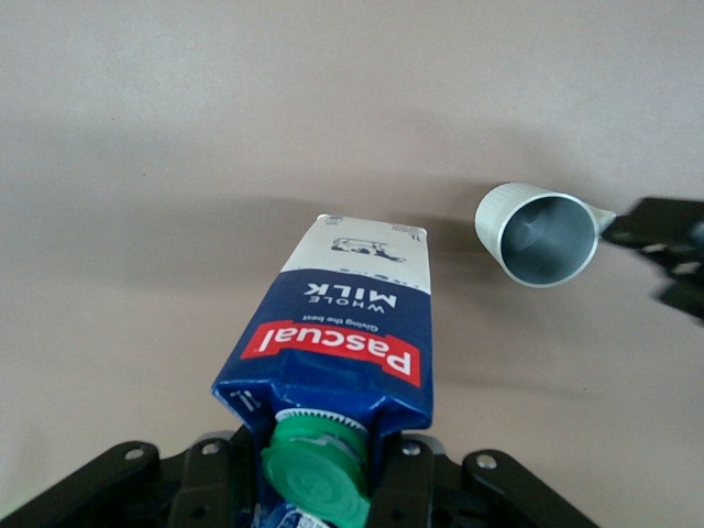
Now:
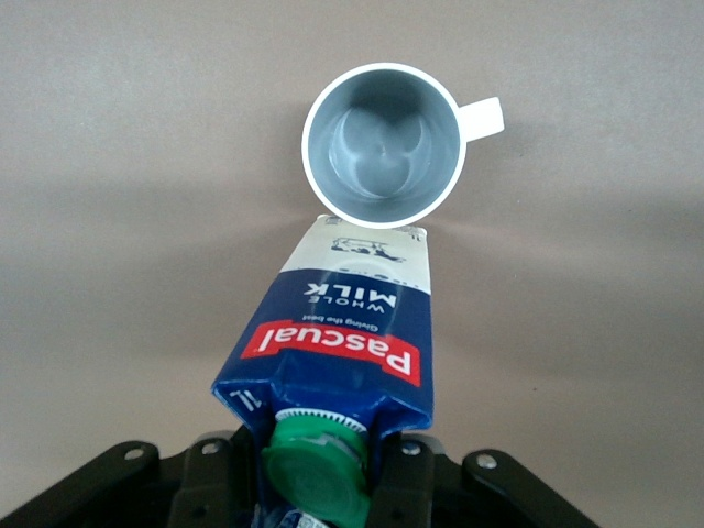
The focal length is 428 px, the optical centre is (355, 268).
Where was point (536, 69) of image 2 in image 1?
[623, 179]
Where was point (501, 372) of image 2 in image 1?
[563, 374]
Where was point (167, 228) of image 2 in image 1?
hidden
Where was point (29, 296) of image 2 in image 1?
[228, 294]
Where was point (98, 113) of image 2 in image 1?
[312, 172]
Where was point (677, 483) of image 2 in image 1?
[669, 458]
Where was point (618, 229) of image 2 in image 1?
[659, 286]
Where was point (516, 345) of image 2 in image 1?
[577, 357]
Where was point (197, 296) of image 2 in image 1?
hidden
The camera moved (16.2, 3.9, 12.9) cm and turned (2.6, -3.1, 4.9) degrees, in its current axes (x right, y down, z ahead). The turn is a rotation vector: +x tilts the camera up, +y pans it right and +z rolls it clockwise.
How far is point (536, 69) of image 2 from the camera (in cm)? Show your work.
Match in image 1: (623, 179)
Lens distortion: small
Corrected for the turn = (623, 179) rotated by (-2.6, 3.1, -4.9) degrees = (645, 172)
Disparity in x = 645 − 536 = 109 px
Pixels from centre = 645 − 355 = 290 px
Depth = (focal length × move right − pixels from centre × move ahead) / disparity = (428 × 16.2 − 290 × 12.9) / 109 = (6933.6 − 3741) / 109 = 3192.6 / 109 = 29.3 cm
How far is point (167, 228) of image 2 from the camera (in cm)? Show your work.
Match in image 1: hidden, so can't triangulate
Depth by eye ≈ 33.2 cm
